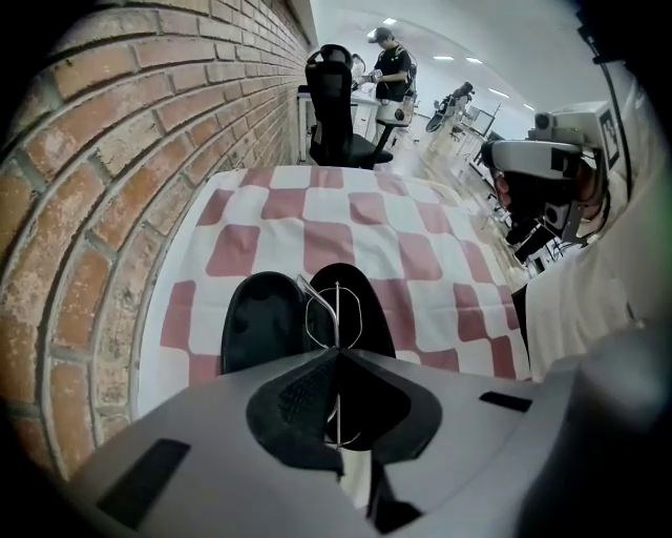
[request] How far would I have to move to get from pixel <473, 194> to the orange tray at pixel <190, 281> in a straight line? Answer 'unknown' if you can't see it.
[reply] unknown
